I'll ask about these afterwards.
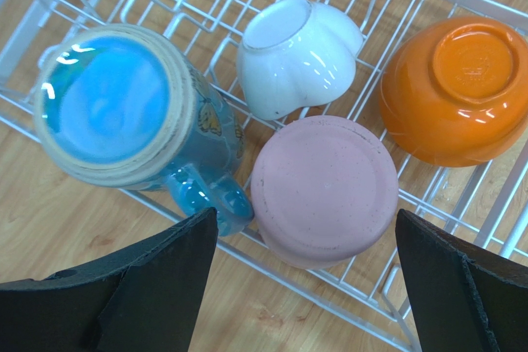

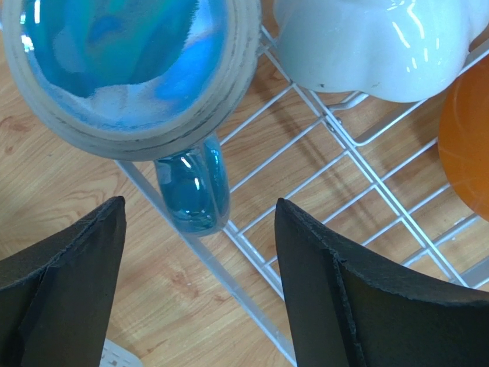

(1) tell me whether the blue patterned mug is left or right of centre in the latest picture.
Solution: left
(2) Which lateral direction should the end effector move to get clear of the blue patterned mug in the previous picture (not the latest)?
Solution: right
